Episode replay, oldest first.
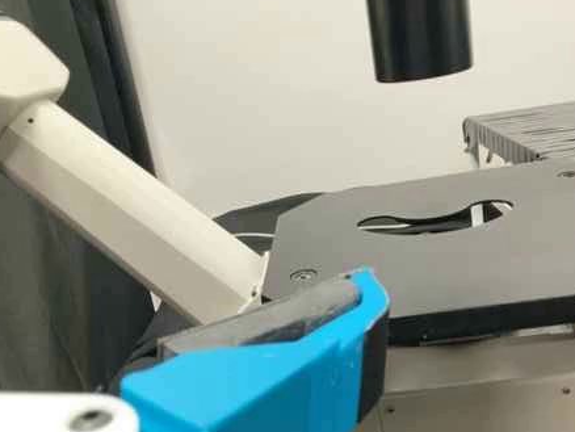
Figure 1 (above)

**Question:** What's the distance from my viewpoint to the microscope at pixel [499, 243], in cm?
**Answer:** Around 26.7 centimetres.

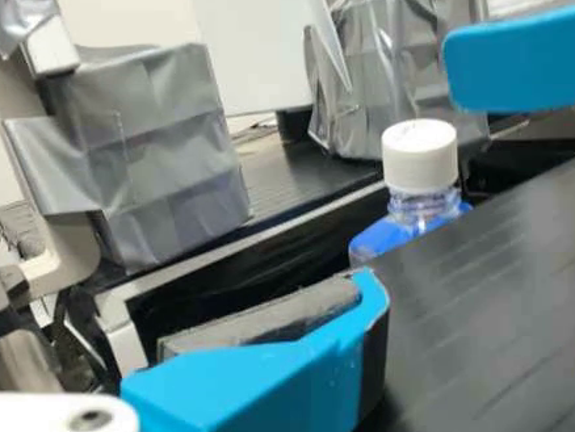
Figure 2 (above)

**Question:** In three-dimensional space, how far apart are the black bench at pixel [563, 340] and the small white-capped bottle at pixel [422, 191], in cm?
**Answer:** roughly 15.3 centimetres

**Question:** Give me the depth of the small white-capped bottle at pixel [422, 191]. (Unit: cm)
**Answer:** Depth: 31.0 centimetres.

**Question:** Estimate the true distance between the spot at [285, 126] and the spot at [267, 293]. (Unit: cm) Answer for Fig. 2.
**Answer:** Just about 30.4 centimetres.

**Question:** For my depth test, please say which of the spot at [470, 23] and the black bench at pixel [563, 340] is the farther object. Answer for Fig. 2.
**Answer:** The spot at [470, 23] is further.

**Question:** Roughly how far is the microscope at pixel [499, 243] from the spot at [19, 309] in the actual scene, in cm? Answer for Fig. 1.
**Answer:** Straight line: 101.3 centimetres.

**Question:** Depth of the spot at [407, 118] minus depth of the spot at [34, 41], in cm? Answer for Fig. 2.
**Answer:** 12.7 centimetres, approximately.

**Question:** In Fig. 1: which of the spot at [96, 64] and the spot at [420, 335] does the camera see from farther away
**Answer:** The spot at [96, 64].

